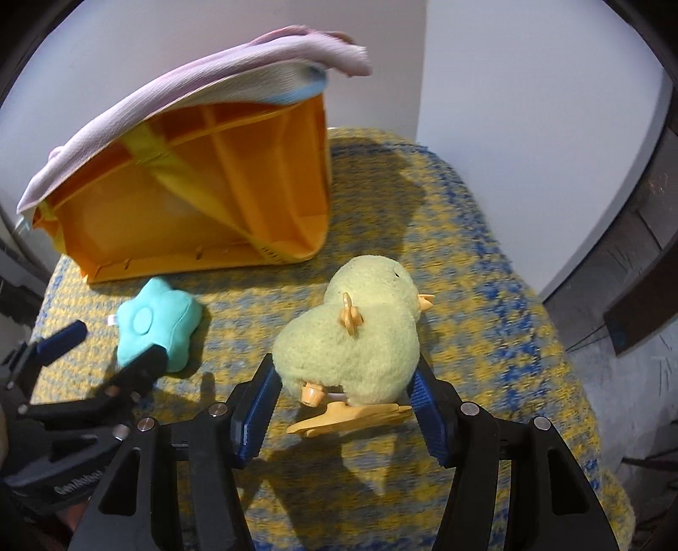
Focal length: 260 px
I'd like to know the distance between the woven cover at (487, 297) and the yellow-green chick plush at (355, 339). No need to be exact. 12 cm.
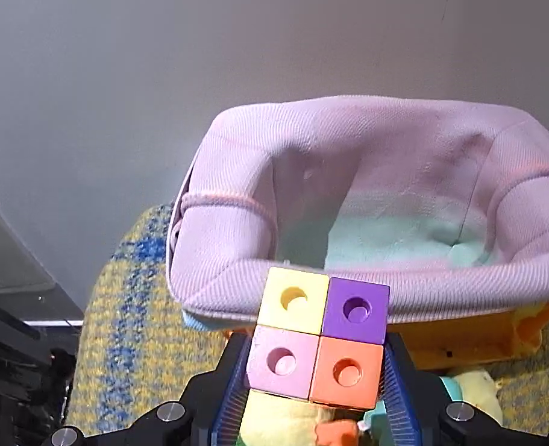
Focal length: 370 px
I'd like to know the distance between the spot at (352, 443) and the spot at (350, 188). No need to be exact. 22 cm.
